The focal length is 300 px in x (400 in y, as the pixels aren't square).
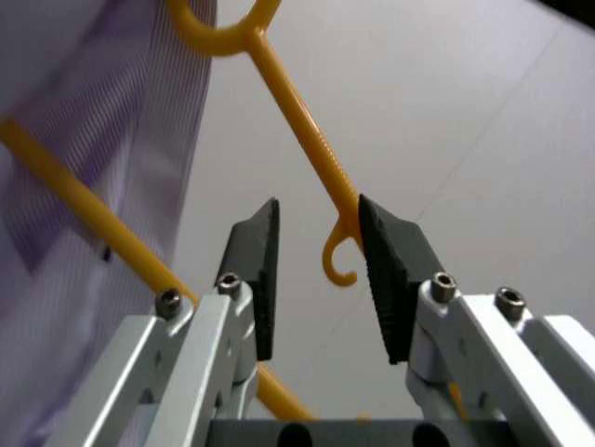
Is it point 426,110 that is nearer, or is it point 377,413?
point 377,413

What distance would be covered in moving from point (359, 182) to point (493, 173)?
32.7cm

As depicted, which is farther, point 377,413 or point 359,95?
point 359,95

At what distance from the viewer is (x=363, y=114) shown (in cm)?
79.2

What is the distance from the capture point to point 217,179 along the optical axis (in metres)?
0.753

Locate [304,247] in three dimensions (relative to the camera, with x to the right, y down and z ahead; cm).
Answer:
(2.1, 3.7, 69.2)

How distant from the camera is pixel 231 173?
757mm

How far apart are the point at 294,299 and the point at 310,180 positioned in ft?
0.765

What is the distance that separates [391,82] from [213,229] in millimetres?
543

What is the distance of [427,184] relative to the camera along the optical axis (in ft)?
2.419

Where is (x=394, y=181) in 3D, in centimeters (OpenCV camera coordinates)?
(24.6, -8.3, 74.8)

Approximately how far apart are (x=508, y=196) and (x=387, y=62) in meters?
0.389

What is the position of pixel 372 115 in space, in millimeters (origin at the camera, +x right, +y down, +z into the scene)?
(201, -214, 788)

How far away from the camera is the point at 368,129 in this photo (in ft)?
2.568

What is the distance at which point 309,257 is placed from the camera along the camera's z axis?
68.2 centimetres

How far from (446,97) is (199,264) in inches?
27.20

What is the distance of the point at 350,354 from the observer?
0.600 metres

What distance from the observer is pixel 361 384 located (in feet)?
1.885

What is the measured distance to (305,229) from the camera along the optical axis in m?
0.709

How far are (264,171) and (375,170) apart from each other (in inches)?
10.97
